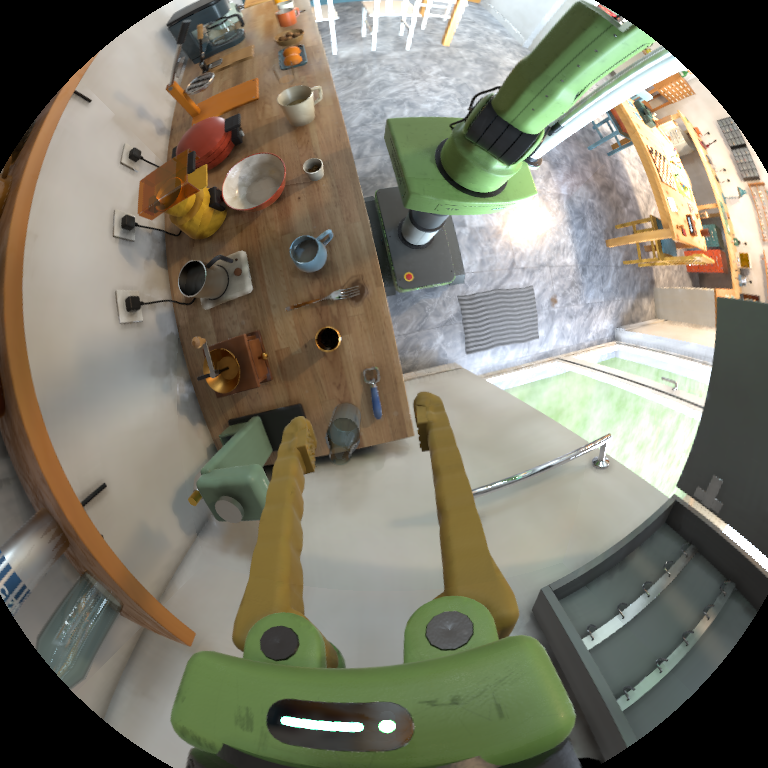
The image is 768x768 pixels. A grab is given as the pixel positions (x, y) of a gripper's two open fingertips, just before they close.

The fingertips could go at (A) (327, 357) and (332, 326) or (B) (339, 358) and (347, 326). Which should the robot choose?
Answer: A

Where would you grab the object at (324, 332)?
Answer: [[319, 325], [335, 352]]

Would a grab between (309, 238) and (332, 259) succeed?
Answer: Yes

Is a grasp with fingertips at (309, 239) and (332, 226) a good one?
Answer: No

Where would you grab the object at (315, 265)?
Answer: [[309, 247], [332, 259]]

